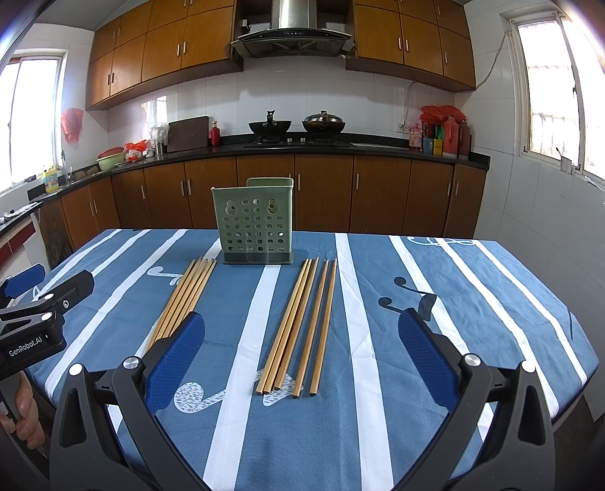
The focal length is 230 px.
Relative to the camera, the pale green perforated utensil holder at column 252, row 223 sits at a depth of 38.5 cm.
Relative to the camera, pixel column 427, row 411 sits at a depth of 16.8 cm.
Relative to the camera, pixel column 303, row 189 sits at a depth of 151.3 cm.
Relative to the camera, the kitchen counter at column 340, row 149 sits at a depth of 139.7 cm.
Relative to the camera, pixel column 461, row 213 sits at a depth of 157.0 cm.
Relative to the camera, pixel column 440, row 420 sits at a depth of 15.4 cm.
